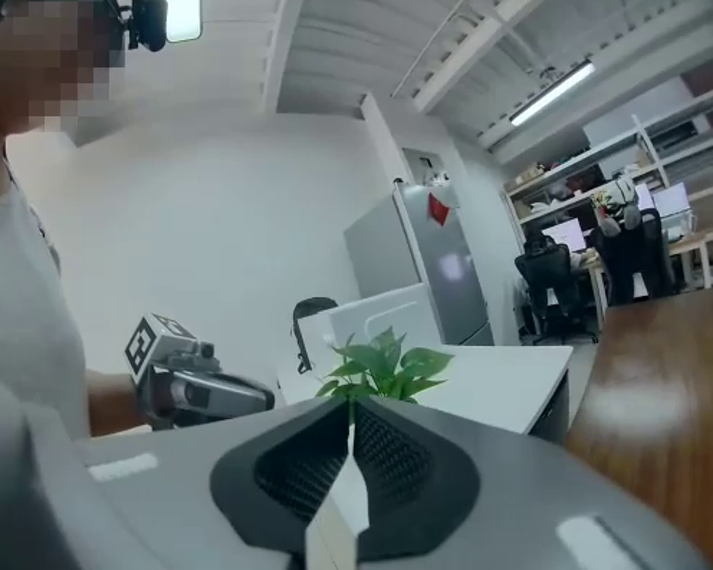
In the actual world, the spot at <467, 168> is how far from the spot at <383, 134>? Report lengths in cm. about 138 centimeters
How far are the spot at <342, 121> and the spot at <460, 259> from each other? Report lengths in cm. about 168 centimeters
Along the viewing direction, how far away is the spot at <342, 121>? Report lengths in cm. about 179 centimeters
